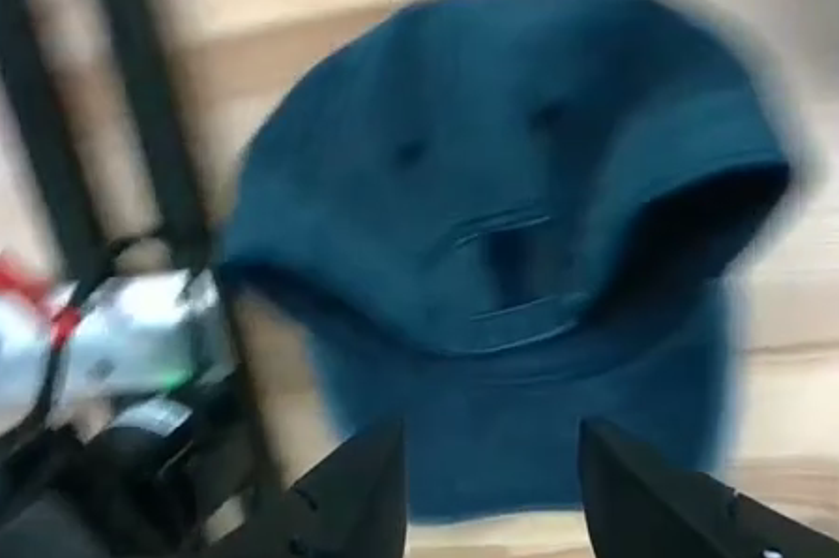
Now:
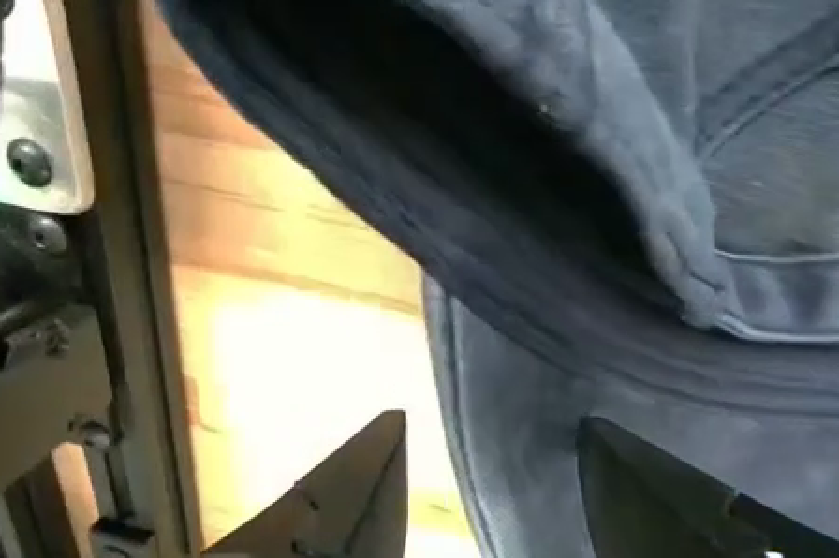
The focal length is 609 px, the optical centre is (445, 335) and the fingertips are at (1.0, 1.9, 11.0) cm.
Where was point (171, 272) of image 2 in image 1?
[273, 401]
